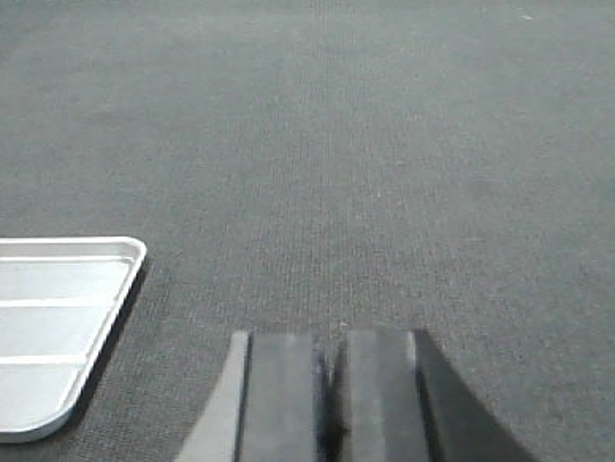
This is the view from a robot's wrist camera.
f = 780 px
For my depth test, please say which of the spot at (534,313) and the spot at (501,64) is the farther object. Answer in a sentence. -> The spot at (501,64) lies farther out.
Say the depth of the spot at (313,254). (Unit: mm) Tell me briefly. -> 414 mm.
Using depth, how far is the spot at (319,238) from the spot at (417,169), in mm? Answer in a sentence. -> The distance is about 110 mm.
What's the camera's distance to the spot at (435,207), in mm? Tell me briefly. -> Somewhere near 457 mm.
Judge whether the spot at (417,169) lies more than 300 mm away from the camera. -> yep
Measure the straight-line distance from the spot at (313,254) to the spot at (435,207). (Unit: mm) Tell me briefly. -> 88 mm
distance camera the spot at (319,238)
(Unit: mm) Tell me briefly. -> Depth: 429 mm.
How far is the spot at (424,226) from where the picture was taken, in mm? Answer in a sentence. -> I'd estimate 439 mm.
